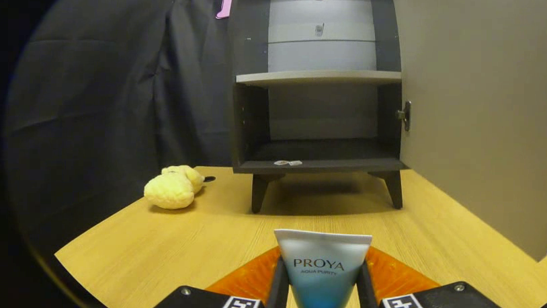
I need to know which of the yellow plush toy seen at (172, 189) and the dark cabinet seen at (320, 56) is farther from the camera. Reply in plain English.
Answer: Looking at the yellow plush toy seen at (172, 189) and the dark cabinet seen at (320, 56), the one further back is the dark cabinet.
